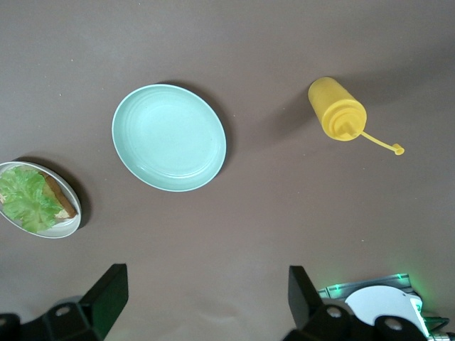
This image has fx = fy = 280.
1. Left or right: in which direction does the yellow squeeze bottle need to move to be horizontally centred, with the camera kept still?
left
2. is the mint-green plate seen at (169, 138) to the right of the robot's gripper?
no
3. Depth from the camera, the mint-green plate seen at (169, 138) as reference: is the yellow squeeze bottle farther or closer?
closer
